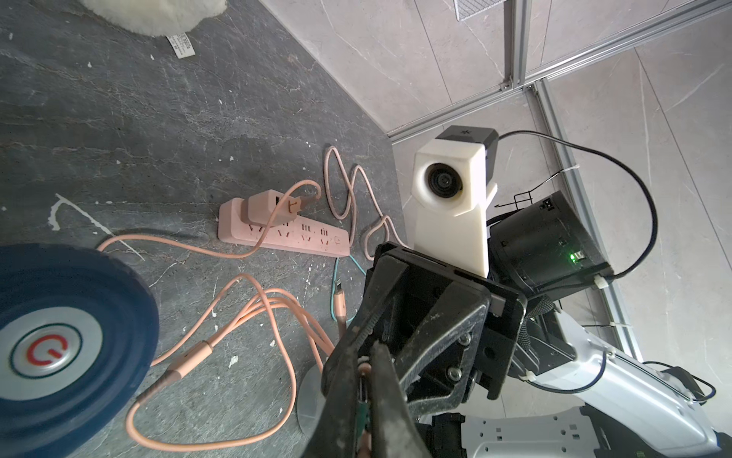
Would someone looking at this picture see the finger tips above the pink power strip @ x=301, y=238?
No.
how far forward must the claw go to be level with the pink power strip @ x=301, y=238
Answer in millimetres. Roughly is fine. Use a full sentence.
The gripper's remaining advance to be level with the pink power strip @ x=301, y=238 is 243 mm.
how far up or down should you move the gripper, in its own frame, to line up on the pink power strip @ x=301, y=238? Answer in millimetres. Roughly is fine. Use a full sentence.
The up/down offset of the pink power strip @ x=301, y=238 from the tool axis, in the end effector's frame, is 94 mm down.
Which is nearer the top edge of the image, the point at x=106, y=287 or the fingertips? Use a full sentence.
The point at x=106, y=287 is nearer the top of the image than the fingertips.
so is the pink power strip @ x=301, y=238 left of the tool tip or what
Yes
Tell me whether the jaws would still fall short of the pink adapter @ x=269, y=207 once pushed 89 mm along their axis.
Yes
